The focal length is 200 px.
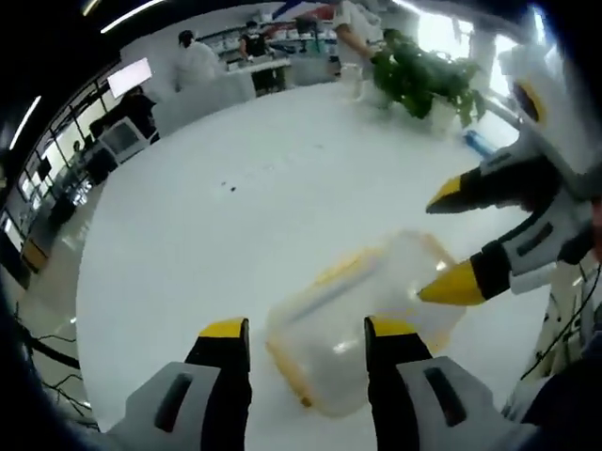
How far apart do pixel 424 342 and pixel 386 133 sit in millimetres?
474

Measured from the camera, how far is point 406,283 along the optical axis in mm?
219

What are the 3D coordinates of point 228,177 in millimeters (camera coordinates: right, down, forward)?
(-159, -98, 372)

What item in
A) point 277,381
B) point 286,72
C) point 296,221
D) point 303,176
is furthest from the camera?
point 286,72

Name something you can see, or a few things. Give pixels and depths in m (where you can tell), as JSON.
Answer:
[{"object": "potted plant", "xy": [423, 80], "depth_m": 0.339}, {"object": "white table", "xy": [235, 216], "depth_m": 0.305}, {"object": "clear plastic food container", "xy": [358, 324]}]

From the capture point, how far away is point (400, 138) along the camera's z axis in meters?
0.438

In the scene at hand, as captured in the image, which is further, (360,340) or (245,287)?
(245,287)

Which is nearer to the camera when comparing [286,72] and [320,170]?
[320,170]

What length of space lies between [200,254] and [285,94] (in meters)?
0.788

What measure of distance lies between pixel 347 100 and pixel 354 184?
1.709 ft

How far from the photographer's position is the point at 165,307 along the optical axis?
0.210 meters

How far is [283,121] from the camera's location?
1.714 ft

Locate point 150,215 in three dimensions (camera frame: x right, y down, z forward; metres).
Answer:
(-0.330, -0.021, 0.327)

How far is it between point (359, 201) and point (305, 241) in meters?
0.112

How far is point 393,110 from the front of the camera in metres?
0.577

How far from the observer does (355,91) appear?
2.095 ft

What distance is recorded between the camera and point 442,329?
0.175m

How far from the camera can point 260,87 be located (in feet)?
8.842
